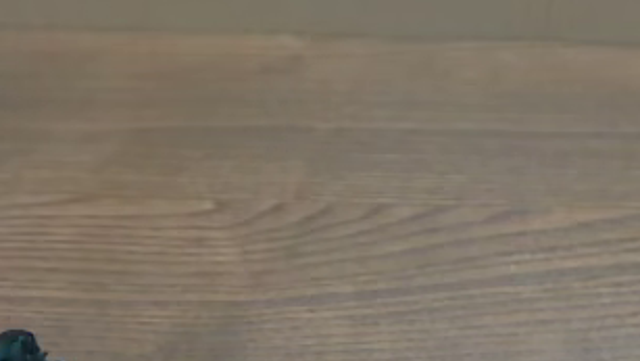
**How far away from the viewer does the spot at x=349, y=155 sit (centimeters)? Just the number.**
45.3

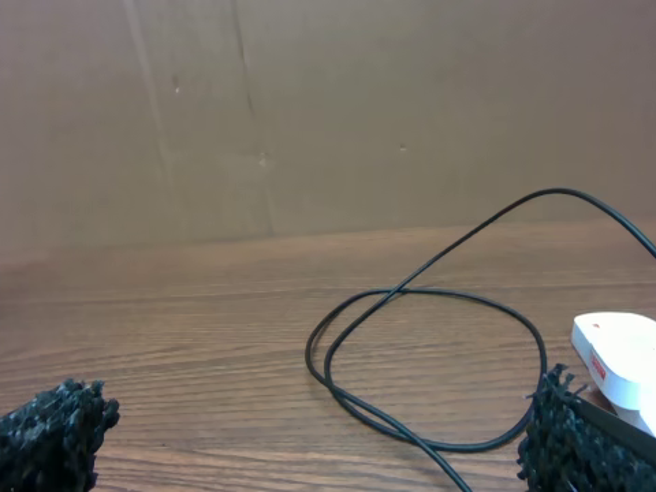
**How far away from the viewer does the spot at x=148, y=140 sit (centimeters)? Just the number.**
62.6

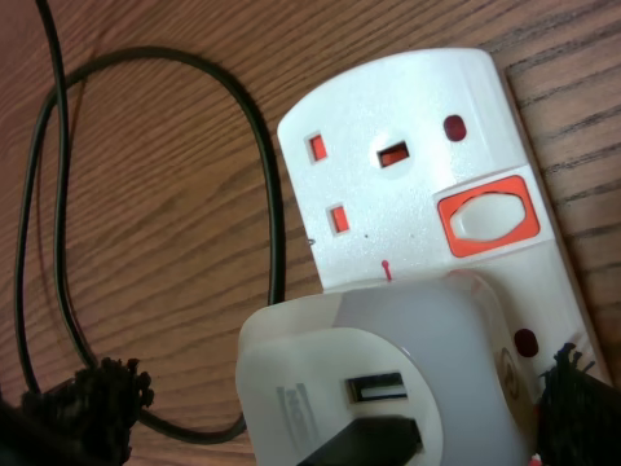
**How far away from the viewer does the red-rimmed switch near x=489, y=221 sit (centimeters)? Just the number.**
9.9

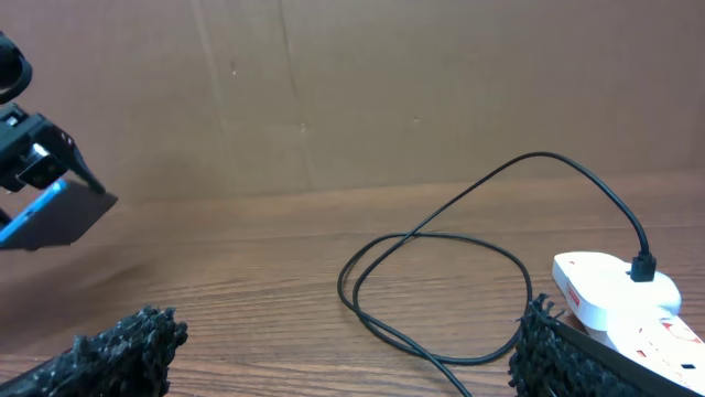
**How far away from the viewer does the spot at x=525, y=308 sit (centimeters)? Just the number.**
33.8

